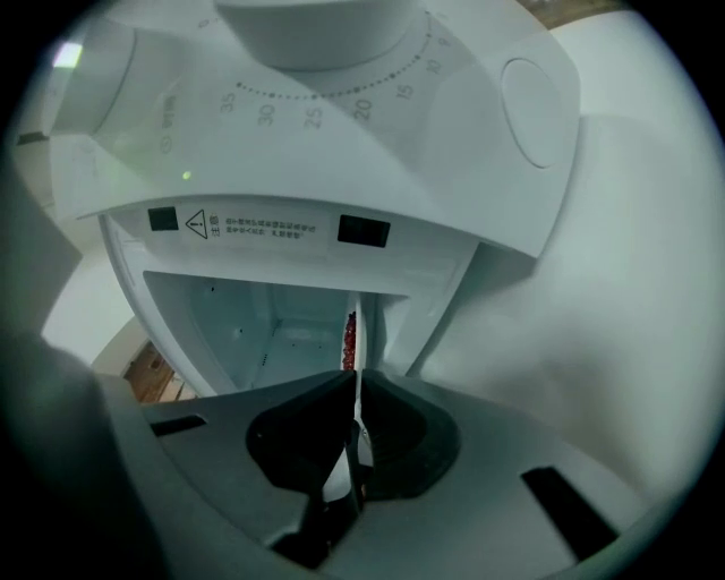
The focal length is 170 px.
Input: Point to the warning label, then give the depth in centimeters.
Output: (249,225), 6.1 cm
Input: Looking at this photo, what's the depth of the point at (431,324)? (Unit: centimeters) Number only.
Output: 11.4
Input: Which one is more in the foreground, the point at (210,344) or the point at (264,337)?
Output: point at (210,344)
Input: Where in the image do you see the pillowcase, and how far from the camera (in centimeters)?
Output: pillowcase not visible
